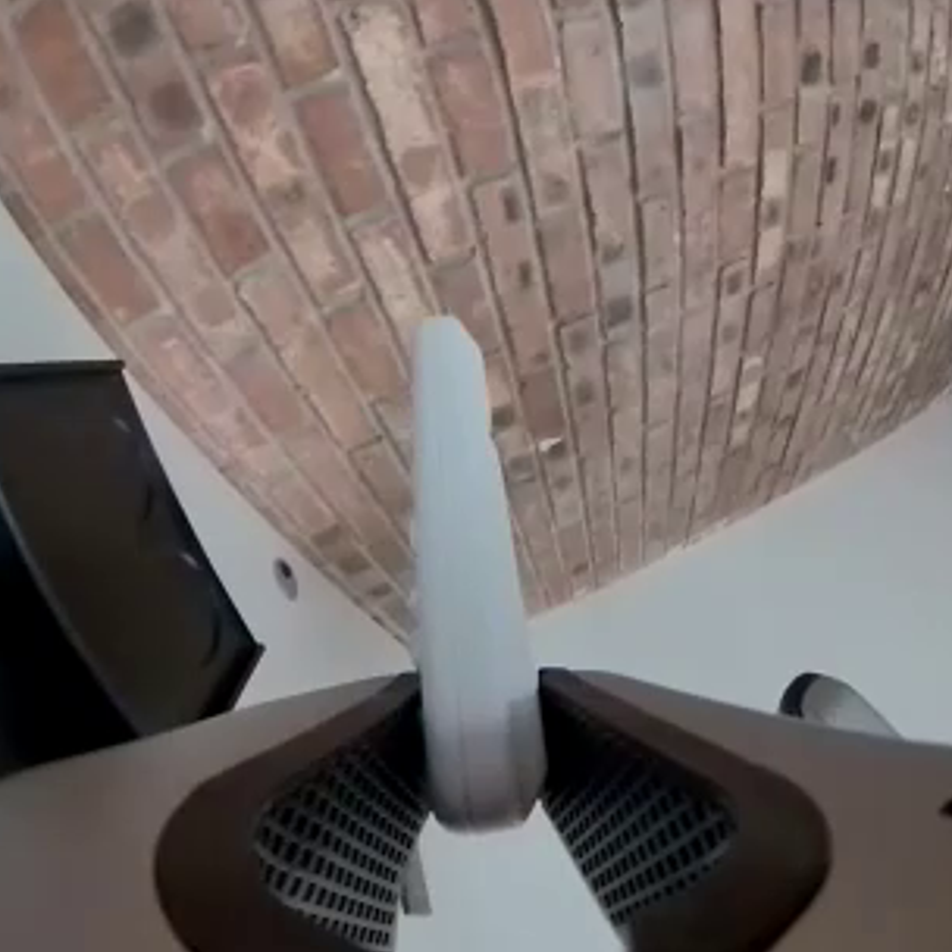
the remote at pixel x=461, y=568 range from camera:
10.0cm.
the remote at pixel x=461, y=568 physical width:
2.3cm.
